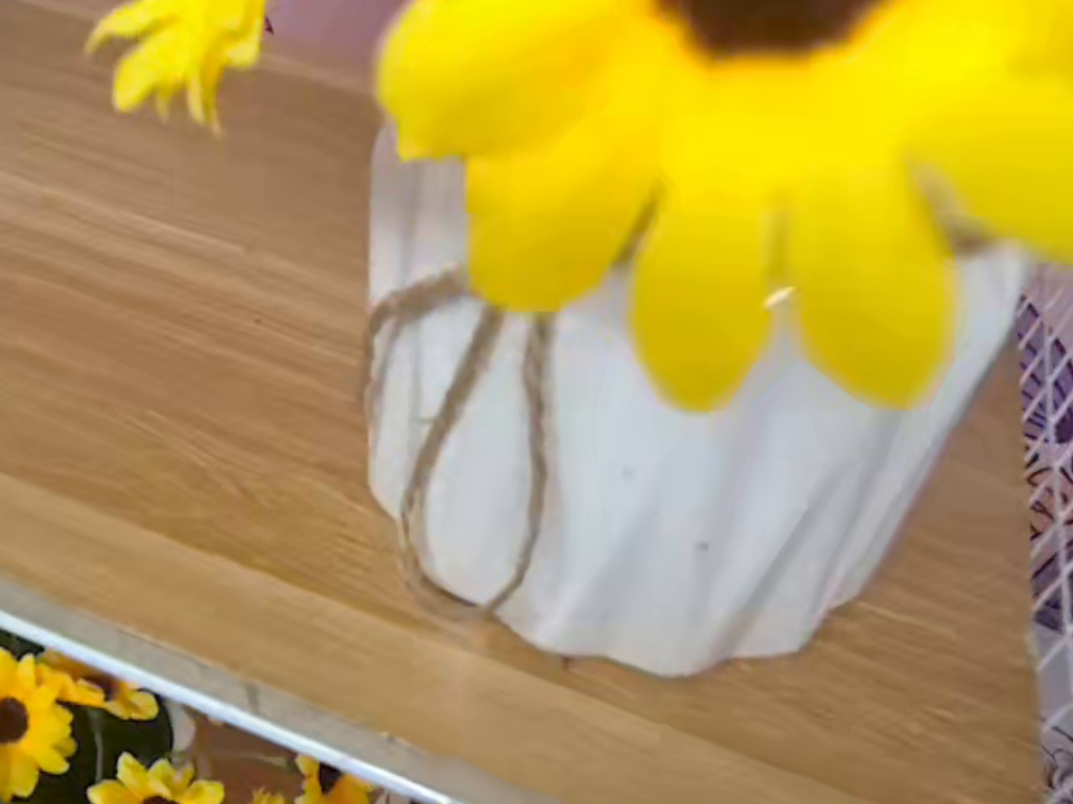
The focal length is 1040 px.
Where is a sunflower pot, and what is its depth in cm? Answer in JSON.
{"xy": [664, 536], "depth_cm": 13.5}
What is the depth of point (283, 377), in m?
0.200
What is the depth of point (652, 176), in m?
0.054
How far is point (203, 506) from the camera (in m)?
0.178
